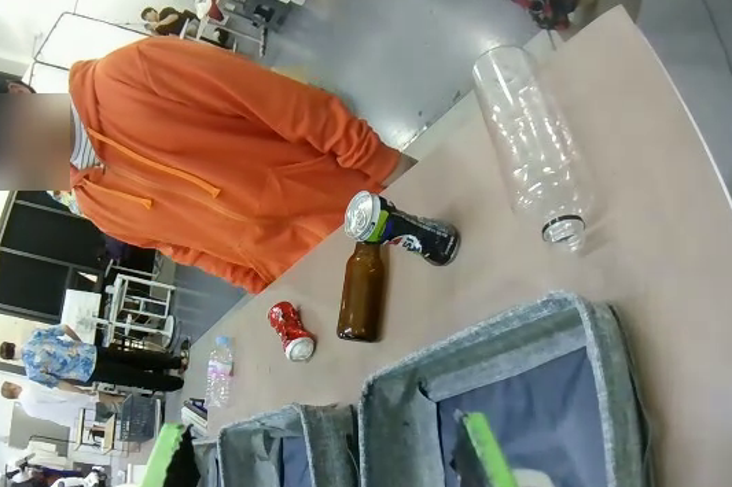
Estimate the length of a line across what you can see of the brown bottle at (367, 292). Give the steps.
Real span ≈ 5.3 cm
Edges: (343, 289), (381, 295)
Span in pixels = √((381 − 343)² + (295 − 289)²) = 38 px
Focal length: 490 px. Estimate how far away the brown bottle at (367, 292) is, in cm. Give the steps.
Depth = focal length × real span / span in pixels = 490 × 5.3 / 38 = 68.3 cm
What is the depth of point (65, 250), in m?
5.924
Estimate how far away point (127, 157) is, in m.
0.849
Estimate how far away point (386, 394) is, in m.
0.540
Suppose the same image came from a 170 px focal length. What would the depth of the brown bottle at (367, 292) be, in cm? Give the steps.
Depth = focal length × real span / span in pixels = 170 × 5.3 / 38 = 23.7 cm
